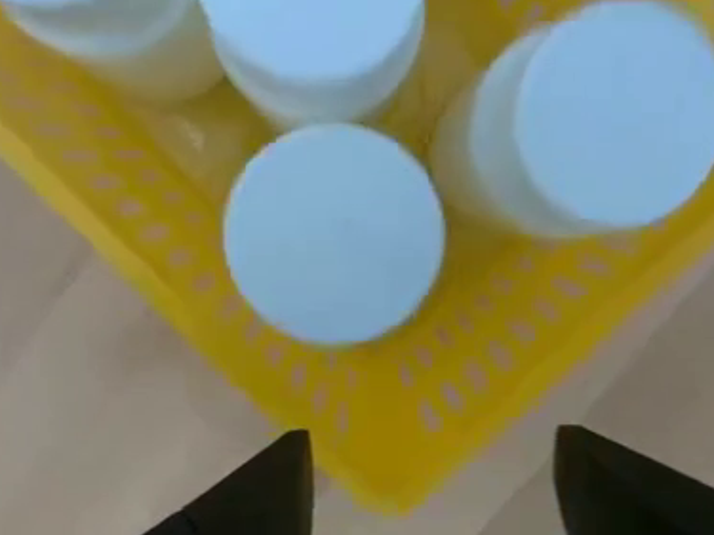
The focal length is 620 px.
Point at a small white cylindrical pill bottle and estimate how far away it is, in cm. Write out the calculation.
Position in the image: (334, 235)
Edge pixels: (223, 234), (444, 234)
Span in the image = 444 - 223 = 221 px
Real span ≈ 3.8 cm
Distance from the camera = focal length × real span / span in the image = 620 × 3.8 / 221 = 10.7 cm
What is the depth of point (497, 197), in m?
0.122
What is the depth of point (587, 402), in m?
0.191
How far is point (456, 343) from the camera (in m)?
0.150
